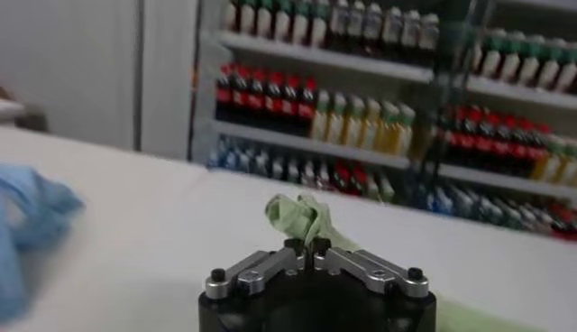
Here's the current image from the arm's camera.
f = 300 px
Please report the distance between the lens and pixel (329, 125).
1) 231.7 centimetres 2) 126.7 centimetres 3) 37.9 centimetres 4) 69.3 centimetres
2)
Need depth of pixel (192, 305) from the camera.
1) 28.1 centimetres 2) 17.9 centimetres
1)
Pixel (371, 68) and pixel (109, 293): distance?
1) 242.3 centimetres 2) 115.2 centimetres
2)
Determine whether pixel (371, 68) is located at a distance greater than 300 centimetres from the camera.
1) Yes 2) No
2)
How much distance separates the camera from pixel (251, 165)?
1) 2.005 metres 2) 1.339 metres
2)
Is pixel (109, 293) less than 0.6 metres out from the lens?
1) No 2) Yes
2)
